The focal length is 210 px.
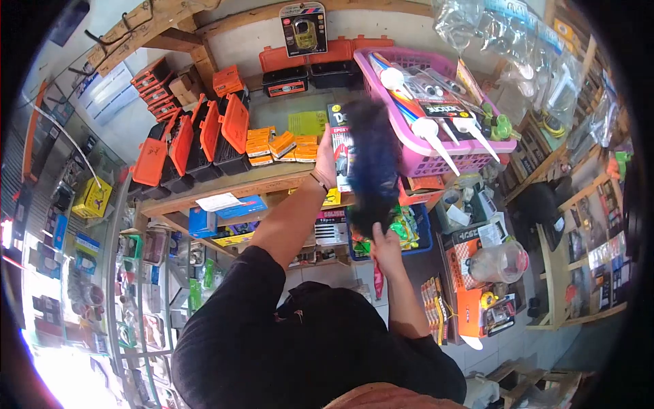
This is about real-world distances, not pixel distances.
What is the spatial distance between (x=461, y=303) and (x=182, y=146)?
1084 mm

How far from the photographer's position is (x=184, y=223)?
662 millimetres

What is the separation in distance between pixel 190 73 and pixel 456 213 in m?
1.089

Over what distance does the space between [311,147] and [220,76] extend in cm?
42.6

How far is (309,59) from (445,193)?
74.1cm

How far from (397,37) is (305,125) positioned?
0.465m

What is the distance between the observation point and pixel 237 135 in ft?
1.291

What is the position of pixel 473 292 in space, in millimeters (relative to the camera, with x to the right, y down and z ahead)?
(592, 323, 591)

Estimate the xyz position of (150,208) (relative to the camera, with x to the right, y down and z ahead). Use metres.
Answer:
(-0.478, 0.001, 0.454)

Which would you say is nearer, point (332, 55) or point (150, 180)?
point (150, 180)

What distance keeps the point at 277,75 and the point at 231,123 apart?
1.088 ft

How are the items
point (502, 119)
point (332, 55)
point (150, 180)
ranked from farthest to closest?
point (332, 55) → point (150, 180) → point (502, 119)

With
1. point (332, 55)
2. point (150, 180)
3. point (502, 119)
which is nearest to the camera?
point (502, 119)

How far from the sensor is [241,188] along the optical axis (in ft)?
1.565

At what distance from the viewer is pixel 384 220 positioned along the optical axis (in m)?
0.418

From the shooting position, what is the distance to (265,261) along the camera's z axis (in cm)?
30.2

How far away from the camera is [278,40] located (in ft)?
1.590

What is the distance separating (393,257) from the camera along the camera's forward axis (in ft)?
1.296

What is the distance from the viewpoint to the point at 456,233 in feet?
2.337

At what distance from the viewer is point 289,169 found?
47.2 cm

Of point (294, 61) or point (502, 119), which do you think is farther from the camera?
point (294, 61)

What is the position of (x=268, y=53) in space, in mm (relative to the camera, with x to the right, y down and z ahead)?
(-159, -492, 518)
